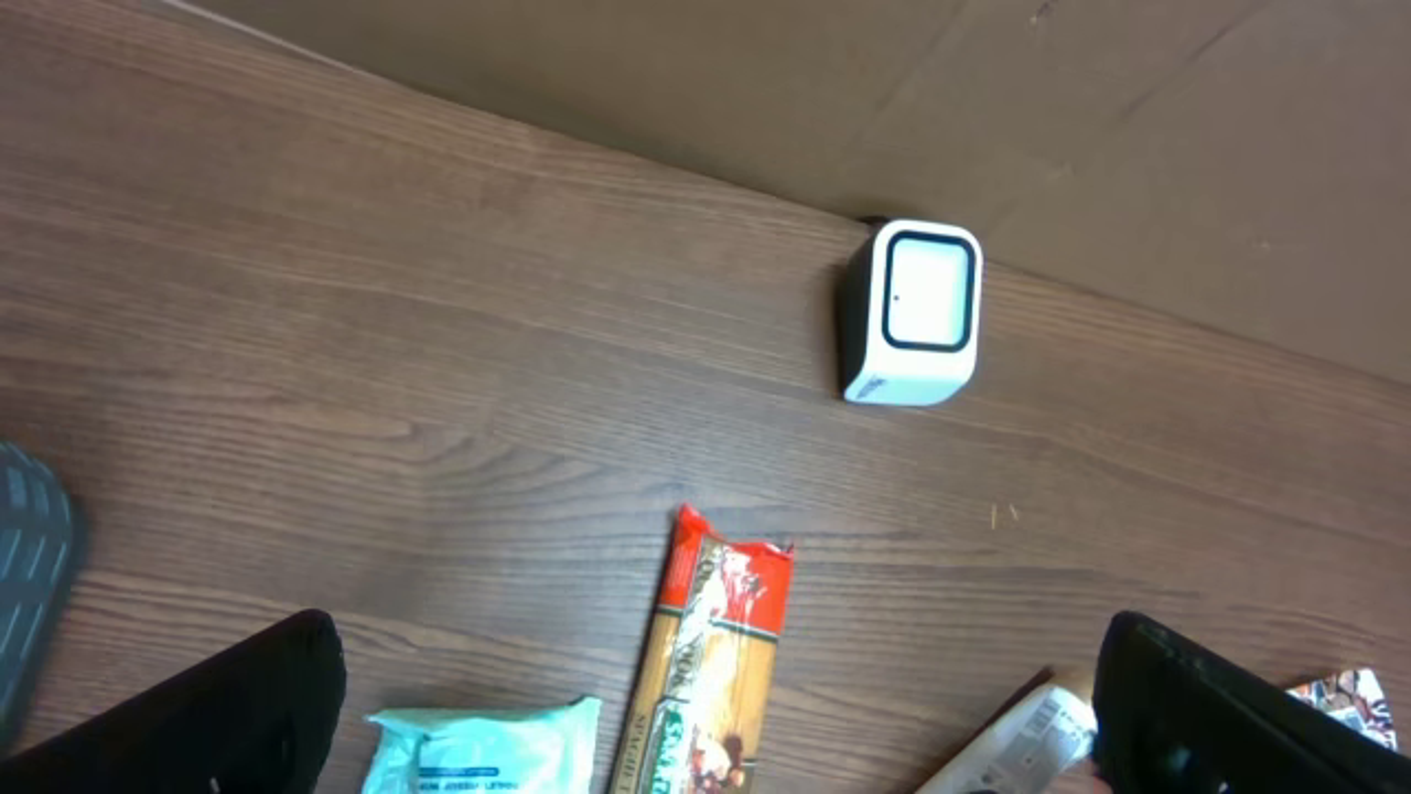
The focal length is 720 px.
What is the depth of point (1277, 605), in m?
0.612
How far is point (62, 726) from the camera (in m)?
0.385
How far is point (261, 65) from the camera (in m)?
0.524
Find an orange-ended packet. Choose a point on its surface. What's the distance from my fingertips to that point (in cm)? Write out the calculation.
Where the fingertips would meet: at (703, 653), depth ≈ 9.5 cm
Orange-ended packet: at (688, 748), depth ≈ 42.8 cm
Ahead = object depth - fingertip depth = 42.8 - 9.5 = 33.3 cm
Right of the fingertips ≈ -1.2 cm
Down from the fingertips ≈ 17.6 cm
Total distance = sqrt(ahead^2 + right^2 + down^2) = sqrt(33.3^2 + (-1.2)^2 + 17.6^2) = 37.7 cm
